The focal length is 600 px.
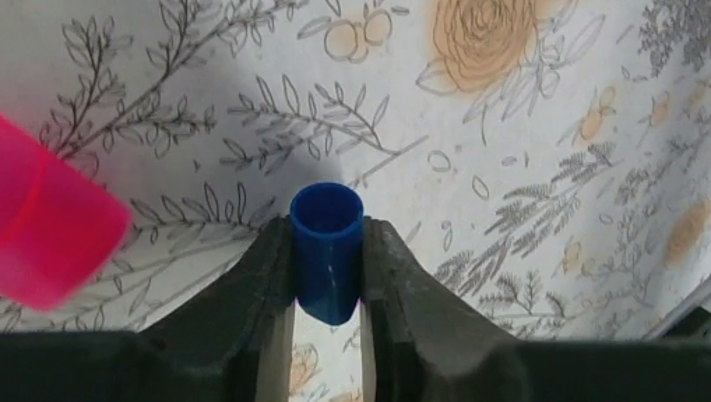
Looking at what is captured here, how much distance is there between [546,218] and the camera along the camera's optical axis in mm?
227

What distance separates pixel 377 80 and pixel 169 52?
0.054 m

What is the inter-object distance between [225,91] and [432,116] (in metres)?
0.064

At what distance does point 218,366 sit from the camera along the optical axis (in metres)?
0.057

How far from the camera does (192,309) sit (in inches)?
3.44

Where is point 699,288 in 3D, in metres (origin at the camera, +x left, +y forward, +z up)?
(-0.210, 0.374, -0.053)

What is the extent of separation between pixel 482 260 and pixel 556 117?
0.055m

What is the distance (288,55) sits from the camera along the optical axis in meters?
0.130

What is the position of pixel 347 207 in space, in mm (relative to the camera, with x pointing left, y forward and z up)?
(2, 128, -1)

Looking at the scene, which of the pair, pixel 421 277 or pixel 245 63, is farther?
pixel 245 63

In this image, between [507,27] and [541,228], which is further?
[541,228]

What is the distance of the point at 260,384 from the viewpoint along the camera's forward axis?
0.251 feet

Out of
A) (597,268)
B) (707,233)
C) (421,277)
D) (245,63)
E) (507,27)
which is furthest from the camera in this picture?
(707,233)

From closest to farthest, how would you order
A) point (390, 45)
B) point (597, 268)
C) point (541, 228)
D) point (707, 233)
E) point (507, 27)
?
point (390, 45)
point (507, 27)
point (541, 228)
point (597, 268)
point (707, 233)

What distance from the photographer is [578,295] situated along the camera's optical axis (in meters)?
0.273

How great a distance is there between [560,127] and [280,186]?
0.359 feet

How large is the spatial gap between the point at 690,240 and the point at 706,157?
0.057 meters

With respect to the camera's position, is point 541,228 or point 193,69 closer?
point 193,69

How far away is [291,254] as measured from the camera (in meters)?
0.118

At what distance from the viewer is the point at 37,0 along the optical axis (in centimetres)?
9.6

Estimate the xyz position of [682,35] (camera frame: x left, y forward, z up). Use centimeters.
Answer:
(-12.5, 22.6, 6.3)

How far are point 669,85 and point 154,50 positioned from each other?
0.681 feet

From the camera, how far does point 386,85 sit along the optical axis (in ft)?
0.492
